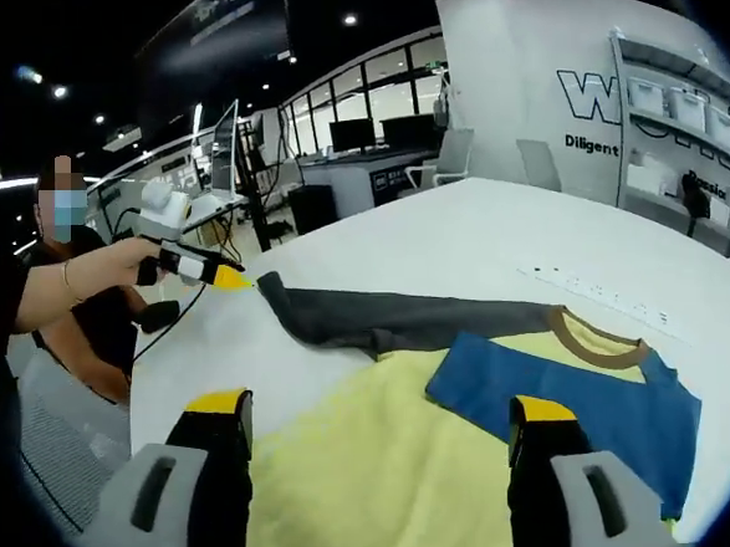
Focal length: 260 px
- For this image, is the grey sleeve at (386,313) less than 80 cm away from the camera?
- yes
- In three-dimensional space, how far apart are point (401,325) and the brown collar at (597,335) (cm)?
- Around 23.3 cm.
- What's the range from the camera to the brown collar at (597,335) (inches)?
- It's 7.8 in away.
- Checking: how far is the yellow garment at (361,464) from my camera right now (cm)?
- Somewhere near 15.8 cm.
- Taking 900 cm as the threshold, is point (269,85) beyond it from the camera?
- no
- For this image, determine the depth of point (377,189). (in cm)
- Its depth is about 210.6 cm.
